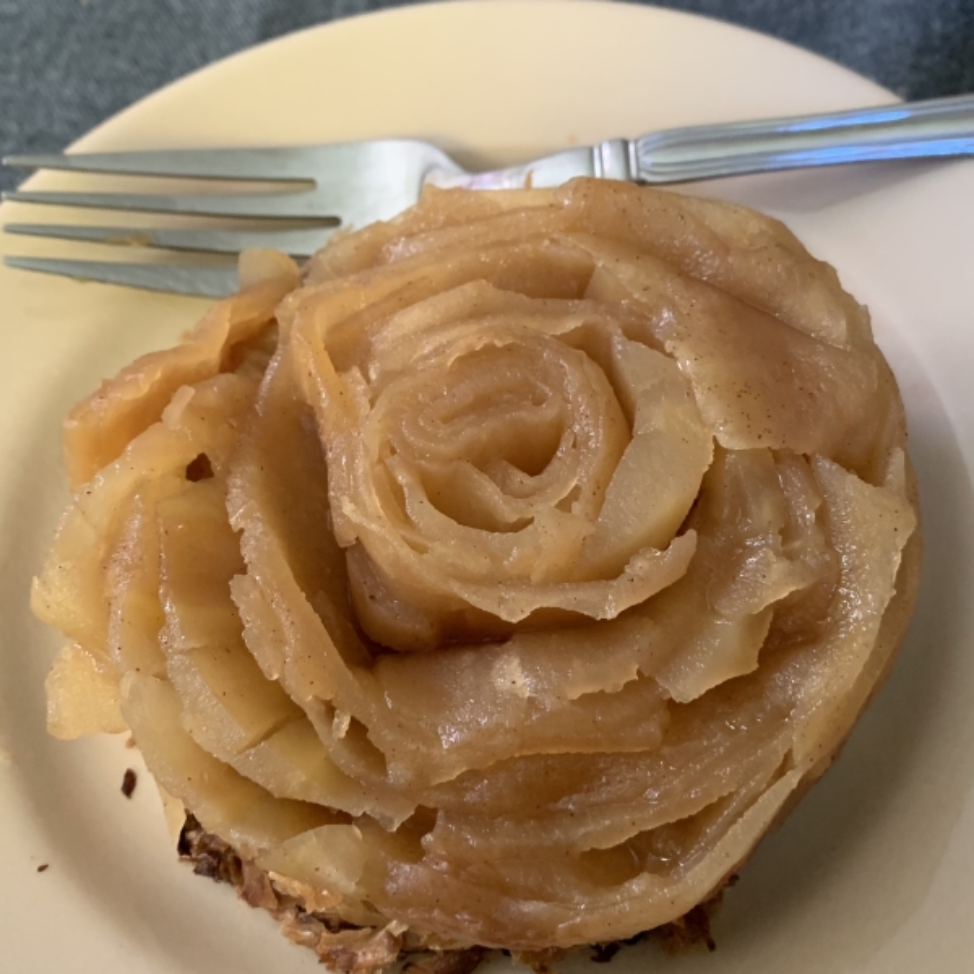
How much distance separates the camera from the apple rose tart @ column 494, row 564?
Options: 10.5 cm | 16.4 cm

16.4 cm

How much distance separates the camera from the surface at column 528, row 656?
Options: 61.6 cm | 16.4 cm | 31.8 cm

16.4 cm

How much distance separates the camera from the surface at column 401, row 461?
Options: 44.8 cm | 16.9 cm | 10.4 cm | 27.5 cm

16.9 cm

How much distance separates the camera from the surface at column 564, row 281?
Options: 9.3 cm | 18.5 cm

18.5 cm

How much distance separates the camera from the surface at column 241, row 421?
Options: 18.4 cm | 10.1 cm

18.4 cm

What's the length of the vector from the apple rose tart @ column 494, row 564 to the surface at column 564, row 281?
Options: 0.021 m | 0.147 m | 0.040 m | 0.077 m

0.040 m

